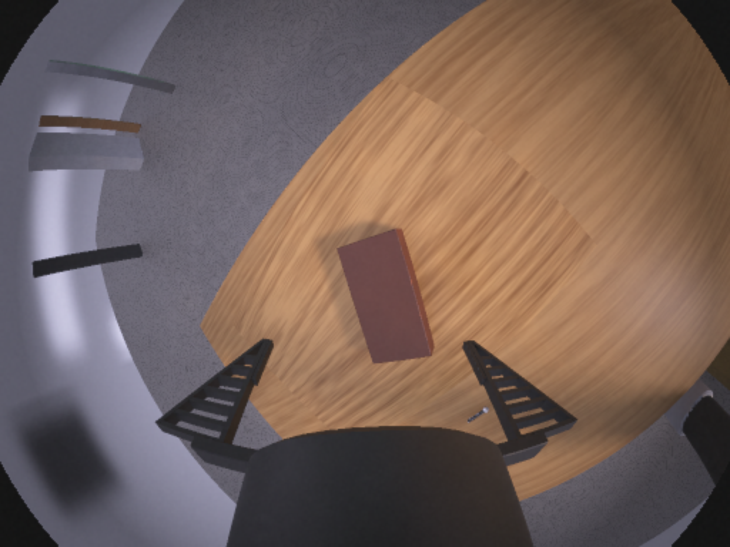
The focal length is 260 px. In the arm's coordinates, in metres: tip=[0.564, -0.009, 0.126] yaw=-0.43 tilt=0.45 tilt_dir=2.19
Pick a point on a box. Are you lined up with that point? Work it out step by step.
Box: at (387, 297)
Spot straight below the gripper: (419, 285)
Offset right in the picture ≈ -0.027 m
Offset up in the picture ≈ -0.008 m
Picture right, in the arm's axes = (cos(yaw), sin(yaw)) = (cos(-0.43), sin(-0.43)) = (0.909, -0.417)
Picture up, in the arm's axes = (-sin(yaw), cos(yaw)) = (0.417, 0.909)
Move = offset right * picture right + offset up * picture up = -0.027 * (0.909, -0.417) + (-0.008) * (0.417, 0.909) = (-0.028, 0.004) m
Target = tip + move = (0.564, -0.009) + (-0.028, 0.004) = (0.536, -0.005) m
Length of the move = sqrt((-0.028)^2 + 0.004^2) = 0.028 m
Lined up (within 0.02 m)? 0.028 >= 0.02, so no
